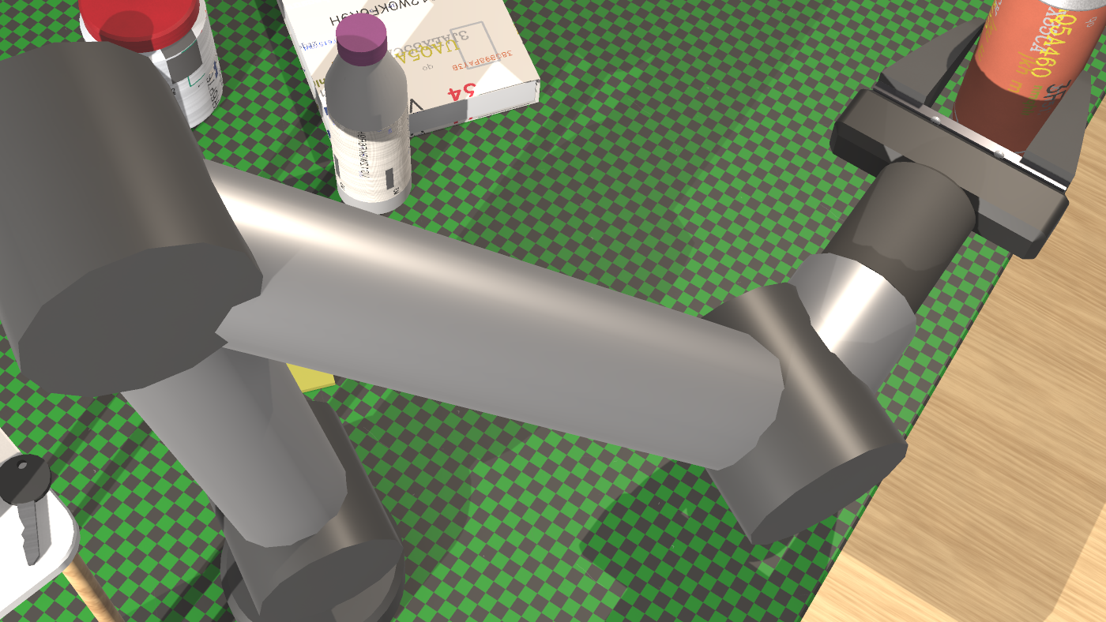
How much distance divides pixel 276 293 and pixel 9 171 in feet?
0.298

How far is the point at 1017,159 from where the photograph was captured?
0.673 meters

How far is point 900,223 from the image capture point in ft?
2.103

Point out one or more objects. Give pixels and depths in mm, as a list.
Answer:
- key (26, 496): 578 mm

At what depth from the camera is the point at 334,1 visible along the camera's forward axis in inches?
40.16

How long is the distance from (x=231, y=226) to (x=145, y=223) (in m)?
0.031

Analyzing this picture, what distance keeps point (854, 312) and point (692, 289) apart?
1.105ft

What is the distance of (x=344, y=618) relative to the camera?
31.19 inches

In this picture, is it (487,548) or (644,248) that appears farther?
(644,248)

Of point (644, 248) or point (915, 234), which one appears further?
point (644, 248)

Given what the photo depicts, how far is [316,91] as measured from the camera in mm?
997

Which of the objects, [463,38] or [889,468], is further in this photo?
[463,38]

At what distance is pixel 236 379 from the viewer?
540mm

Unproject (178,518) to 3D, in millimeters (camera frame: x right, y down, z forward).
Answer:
(-225, 124, 851)

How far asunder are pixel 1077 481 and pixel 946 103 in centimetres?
75.1

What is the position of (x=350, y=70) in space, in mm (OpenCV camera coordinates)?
(-122, -144, 851)

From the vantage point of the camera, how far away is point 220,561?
31.81 inches

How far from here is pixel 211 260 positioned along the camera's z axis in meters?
0.438
